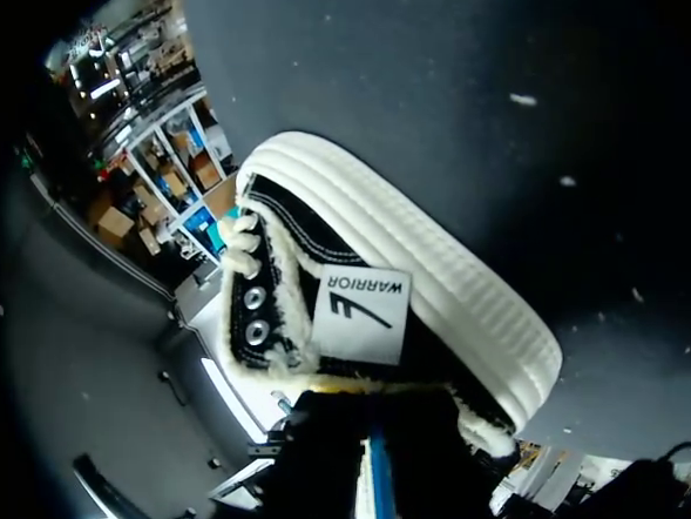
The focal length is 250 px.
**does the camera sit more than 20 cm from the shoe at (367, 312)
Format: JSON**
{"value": false}

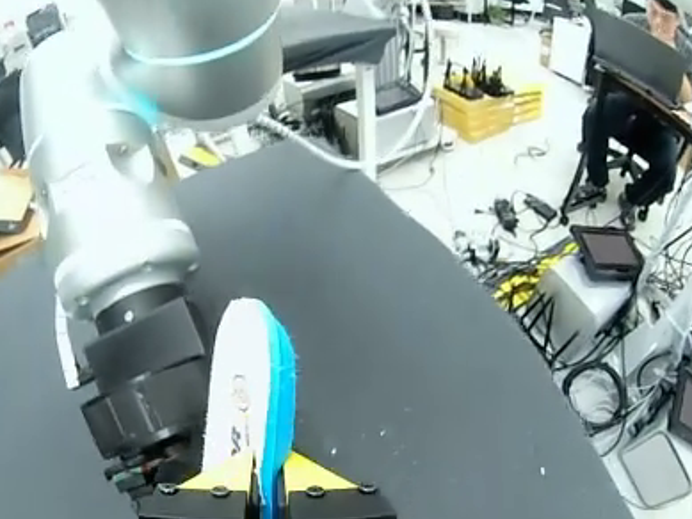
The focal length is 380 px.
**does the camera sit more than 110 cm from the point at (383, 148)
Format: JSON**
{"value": true}

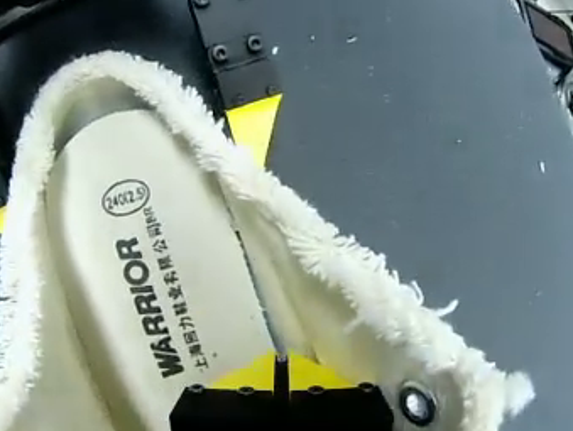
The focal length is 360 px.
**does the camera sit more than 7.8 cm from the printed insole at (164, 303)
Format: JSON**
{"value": true}

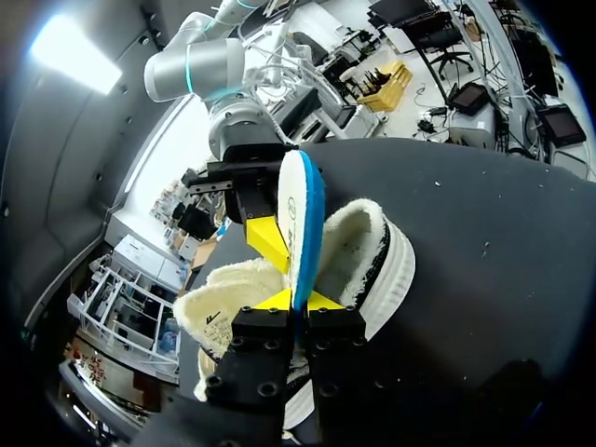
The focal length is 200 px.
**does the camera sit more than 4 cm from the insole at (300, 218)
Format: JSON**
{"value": true}

